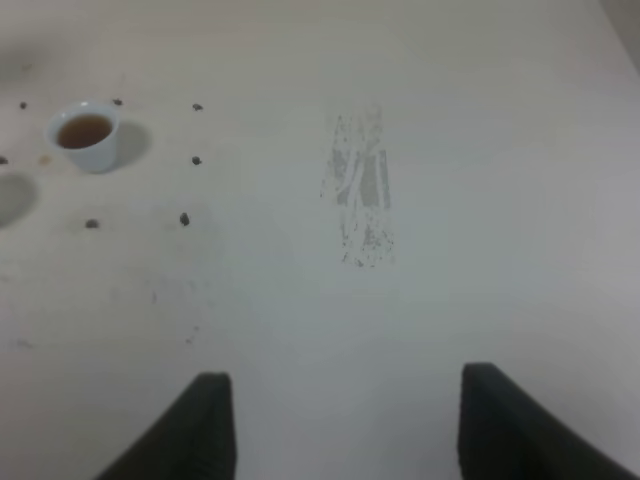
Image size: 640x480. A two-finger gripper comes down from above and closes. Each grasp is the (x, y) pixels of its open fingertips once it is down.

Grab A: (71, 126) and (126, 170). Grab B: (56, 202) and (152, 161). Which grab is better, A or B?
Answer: A

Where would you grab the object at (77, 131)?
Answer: [[43, 166], [139, 134]]

